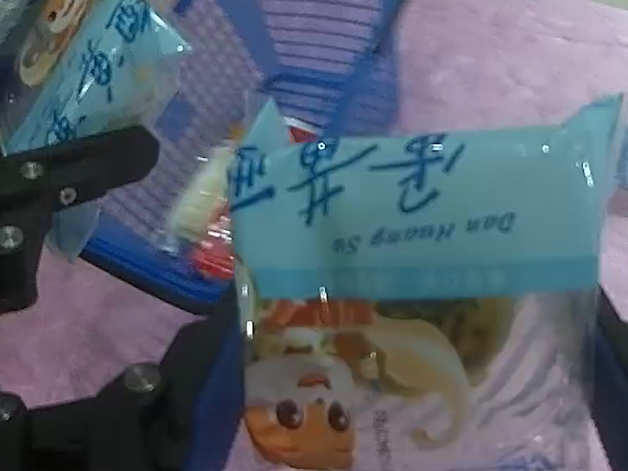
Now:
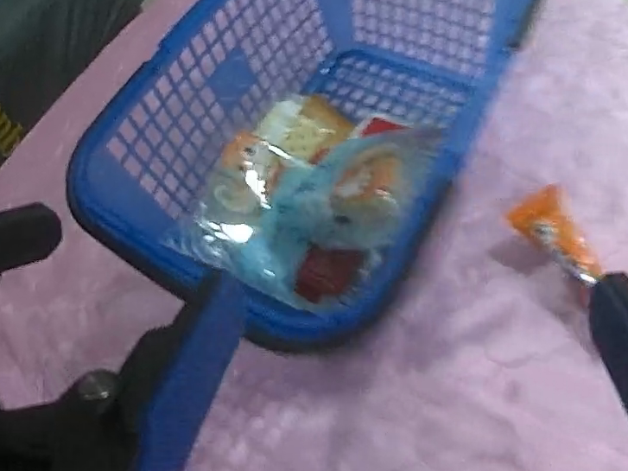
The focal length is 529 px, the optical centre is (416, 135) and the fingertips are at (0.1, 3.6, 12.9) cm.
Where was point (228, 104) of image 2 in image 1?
[176, 137]
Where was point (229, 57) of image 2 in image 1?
[171, 99]
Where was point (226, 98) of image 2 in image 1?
[174, 133]
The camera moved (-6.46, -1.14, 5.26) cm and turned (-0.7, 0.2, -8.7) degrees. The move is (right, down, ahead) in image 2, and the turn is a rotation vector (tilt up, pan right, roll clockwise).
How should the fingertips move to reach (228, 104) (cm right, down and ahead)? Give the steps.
Match in image 1: (176, 137)
Lens distortion: too large to triangulate
Estimated depth: about 33.7 cm
Right of the camera: about -12.5 cm
Down from the camera: about -2.1 cm
Offset = (right, down, depth) - fingertips = (-12.5, -2.1, 33.7) - (0.1, 3.6, 12.9) = (-12.6, -5.7, 20.8) cm
Between the fingers? no
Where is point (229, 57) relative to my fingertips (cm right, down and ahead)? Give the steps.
Match in image 1: (171, 99)
Lens distortion: too large to triangulate
Estimated depth: about 32.5 cm
Right of the camera: about -12.1 cm
Down from the camera: about -5.0 cm
Offset = (right, down, depth) - fingertips = (-12.1, -5.0, 32.5) - (0.1, 3.6, 12.9) = (-12.2, -8.6, 19.6) cm
Between the fingers? no
